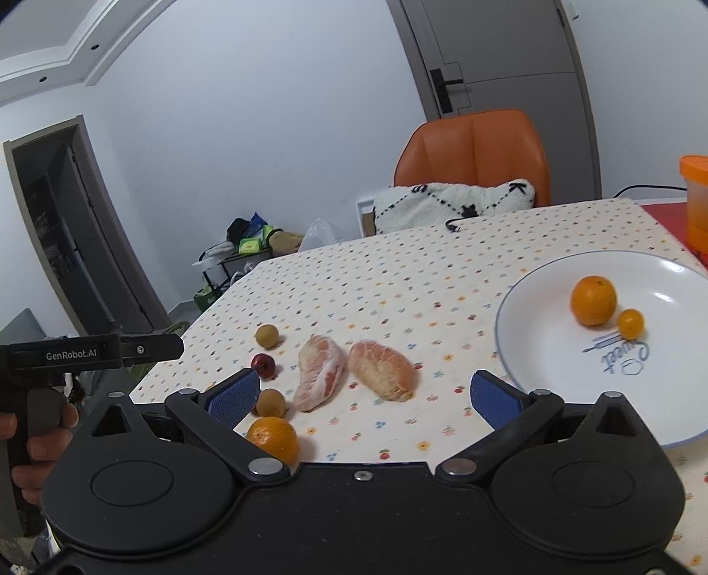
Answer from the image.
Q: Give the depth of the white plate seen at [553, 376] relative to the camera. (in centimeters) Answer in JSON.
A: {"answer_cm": 19.8}
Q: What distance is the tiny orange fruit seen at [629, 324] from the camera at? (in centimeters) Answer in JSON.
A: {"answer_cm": 18.4}
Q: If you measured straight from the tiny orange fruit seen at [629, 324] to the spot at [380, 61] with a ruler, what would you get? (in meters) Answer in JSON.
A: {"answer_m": 1.659}
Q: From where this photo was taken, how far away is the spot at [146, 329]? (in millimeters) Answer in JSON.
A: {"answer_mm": 2566}
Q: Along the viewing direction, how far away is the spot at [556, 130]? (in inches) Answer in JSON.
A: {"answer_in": 51.4}
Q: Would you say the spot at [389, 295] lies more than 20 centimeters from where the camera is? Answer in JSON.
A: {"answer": true}
